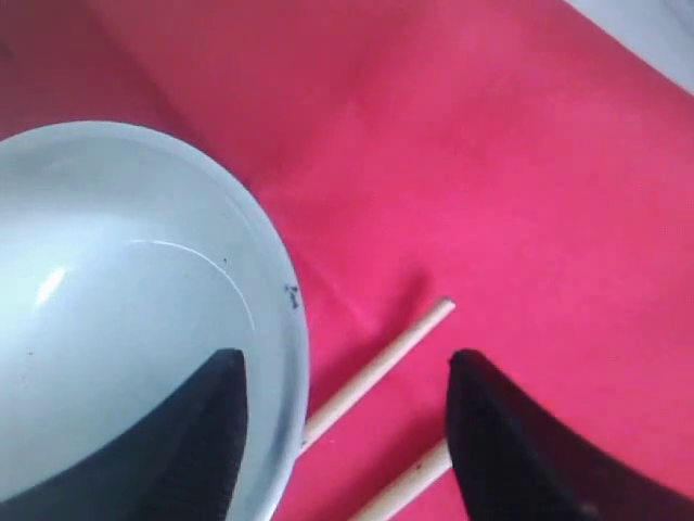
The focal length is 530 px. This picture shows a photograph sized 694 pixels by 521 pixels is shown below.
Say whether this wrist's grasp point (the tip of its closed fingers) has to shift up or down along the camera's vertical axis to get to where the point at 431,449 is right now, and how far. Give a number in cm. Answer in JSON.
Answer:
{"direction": "down", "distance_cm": 2.9}

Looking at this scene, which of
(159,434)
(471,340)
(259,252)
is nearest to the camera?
(159,434)

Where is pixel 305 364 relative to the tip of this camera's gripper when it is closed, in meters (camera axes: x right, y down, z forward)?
(-0.011, -0.005, 0.003)

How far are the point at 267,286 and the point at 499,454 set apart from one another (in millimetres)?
73

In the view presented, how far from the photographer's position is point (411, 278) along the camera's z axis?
0.565 feet

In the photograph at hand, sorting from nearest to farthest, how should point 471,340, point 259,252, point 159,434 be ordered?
1. point 159,434
2. point 259,252
3. point 471,340

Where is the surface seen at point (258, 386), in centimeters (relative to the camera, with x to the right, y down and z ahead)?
(-2.4, 4.1, 14.9)

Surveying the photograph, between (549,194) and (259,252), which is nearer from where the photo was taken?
(259,252)

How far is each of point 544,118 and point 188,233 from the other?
0.120 m

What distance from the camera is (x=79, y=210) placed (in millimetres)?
167

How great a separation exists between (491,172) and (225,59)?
0.343 ft

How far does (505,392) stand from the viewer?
96mm

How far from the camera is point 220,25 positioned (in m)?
0.200

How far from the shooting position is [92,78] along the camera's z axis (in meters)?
0.205

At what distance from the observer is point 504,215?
0.560ft

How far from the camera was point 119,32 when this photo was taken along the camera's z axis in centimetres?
20.7

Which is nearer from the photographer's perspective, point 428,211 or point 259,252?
point 259,252

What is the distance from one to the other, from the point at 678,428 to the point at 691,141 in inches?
3.32

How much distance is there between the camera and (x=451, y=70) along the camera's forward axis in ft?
0.597

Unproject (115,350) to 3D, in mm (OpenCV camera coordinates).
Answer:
(-76, 37, 178)

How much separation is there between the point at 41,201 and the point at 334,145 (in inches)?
3.64

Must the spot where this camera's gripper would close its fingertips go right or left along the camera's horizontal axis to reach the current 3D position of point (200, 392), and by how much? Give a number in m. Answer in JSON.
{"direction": "left", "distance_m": 0.027}

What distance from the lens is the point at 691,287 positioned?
15.7 cm

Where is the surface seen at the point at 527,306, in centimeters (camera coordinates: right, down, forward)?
(5.6, 2.1, 16.5)

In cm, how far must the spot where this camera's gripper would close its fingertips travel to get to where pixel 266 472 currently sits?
2.7

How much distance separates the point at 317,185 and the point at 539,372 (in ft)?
0.302
